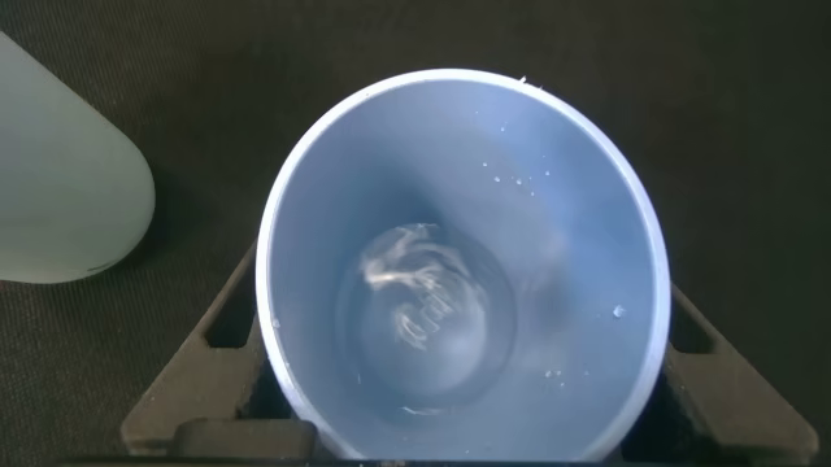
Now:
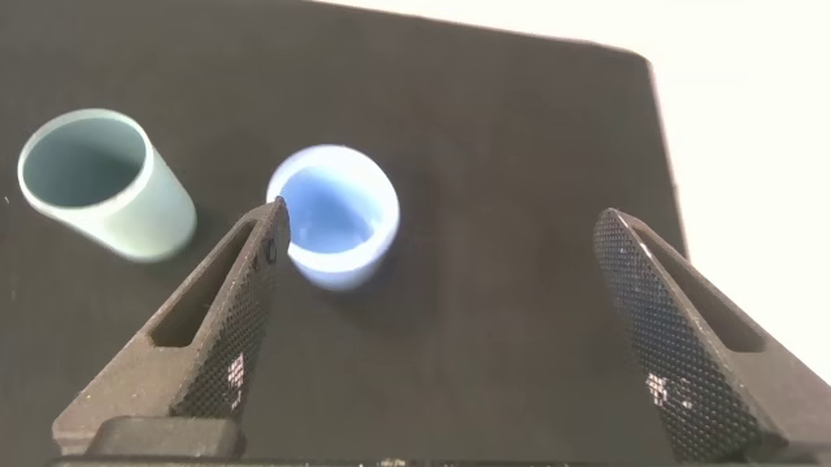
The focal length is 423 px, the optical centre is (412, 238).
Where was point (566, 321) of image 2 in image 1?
out of view
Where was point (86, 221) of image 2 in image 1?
out of view
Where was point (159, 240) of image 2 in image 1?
[40, 264]
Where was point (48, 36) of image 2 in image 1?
out of view
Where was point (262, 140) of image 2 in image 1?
[309, 73]
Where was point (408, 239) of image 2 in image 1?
hidden
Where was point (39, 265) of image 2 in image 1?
out of view
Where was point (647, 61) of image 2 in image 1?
out of view
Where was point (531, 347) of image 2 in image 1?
out of view
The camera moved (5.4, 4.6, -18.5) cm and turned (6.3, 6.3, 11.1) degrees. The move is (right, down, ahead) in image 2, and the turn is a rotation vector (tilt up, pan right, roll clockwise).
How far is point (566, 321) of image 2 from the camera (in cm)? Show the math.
In image 1: out of view, so can't triangulate
Depth ~ 36.6 cm
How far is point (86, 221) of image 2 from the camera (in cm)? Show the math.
In image 1: out of view, so can't triangulate
Depth ~ 24.7 cm
